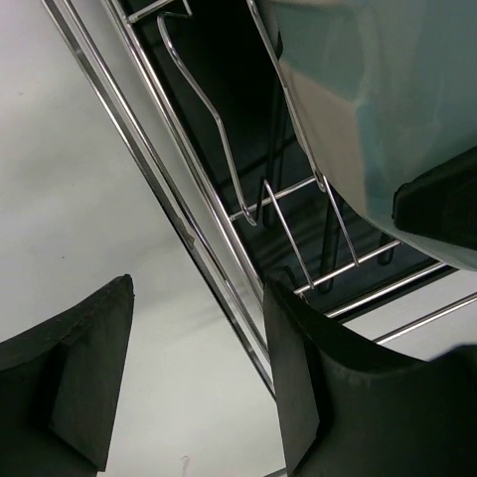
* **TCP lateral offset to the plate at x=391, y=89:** 4.6 cm to the right
